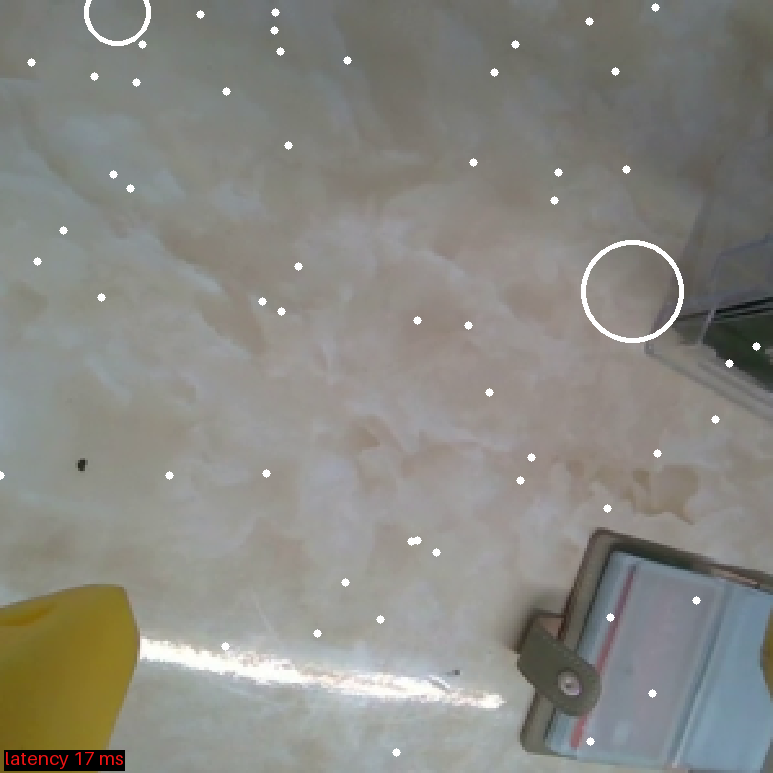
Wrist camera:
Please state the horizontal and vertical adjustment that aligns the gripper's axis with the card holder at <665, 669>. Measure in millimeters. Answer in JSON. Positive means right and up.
{"right_mm": 103, "up_mm": -176}
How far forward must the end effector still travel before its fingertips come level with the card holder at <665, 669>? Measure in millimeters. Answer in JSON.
{"result_mm": 141}
